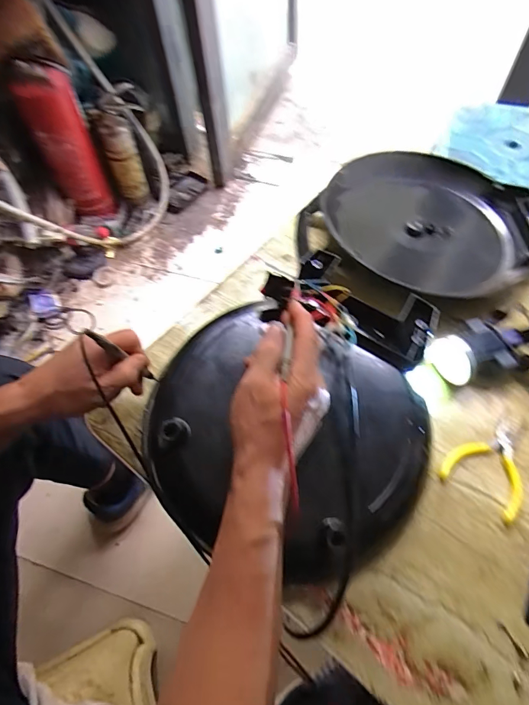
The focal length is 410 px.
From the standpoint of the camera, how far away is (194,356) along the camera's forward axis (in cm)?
44.7

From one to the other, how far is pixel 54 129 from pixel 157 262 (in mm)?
437

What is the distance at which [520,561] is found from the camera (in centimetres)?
40.3

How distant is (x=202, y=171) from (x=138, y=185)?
1.110 feet

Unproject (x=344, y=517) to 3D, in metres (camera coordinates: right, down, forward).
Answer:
(0.073, 0.150, 0.373)

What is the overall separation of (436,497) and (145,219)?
4.072ft

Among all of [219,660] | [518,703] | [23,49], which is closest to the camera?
[219,660]

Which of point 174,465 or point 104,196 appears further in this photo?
point 104,196

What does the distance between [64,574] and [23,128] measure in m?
1.158

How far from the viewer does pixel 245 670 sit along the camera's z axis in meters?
0.269

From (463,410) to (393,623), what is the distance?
9.49 inches

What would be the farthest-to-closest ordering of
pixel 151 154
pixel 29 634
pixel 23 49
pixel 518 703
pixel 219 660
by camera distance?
pixel 151 154 → pixel 23 49 → pixel 29 634 → pixel 518 703 → pixel 219 660

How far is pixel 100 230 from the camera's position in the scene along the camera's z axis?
126.0 cm

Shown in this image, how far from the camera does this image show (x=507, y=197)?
2.154 ft

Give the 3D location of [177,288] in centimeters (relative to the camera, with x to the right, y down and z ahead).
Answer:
(-26.0, -19.2, 122.8)

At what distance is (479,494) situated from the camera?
437 millimetres

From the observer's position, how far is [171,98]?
1.419 m

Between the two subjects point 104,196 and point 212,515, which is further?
point 104,196

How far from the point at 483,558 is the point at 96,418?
1.476ft

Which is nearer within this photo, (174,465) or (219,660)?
(219,660)

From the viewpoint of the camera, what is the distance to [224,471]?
0.399 meters

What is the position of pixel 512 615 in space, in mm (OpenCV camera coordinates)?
(231, 244, 381)

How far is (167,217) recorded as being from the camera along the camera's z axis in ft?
4.449
